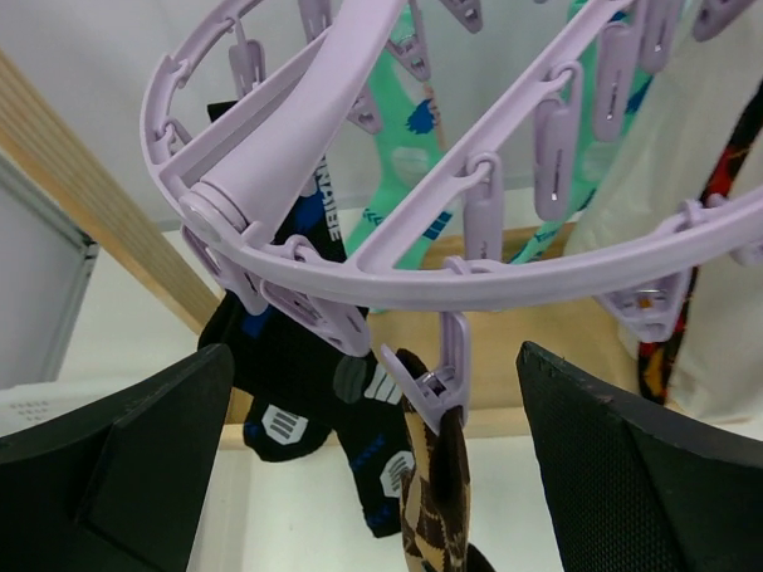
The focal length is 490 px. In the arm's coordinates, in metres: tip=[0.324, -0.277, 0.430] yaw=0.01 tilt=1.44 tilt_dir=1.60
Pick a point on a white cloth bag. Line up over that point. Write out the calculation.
White cloth bag: pixel (697, 99)
Going straight down, the gripper lands at: (435, 528)
Error right in the picture ≈ 0.224 m
Error up in the picture ≈ 0.250 m
Picture right, in the arm's axes = (cos(yaw), sin(yaw)) = (cos(0.01), sin(0.01)) = (1.000, 0.010)
Picture up, in the arm's axes = (-sin(yaw), cos(yaw)) = (-0.010, 1.000)
Move = error right * picture right + error up * picture up = 0.224 * (1.000, 0.010) + 0.250 * (-0.010, 1.000) = (0.222, 0.252) m
Goal = tip + move = (0.324, -0.277) + (0.222, 0.252) = (0.546, -0.025) m
Length of the move = sqrt(0.222^2 + 0.252^2) = 0.336 m
Already lined up (within 0.02 m)? 0.336 >= 0.02, so no
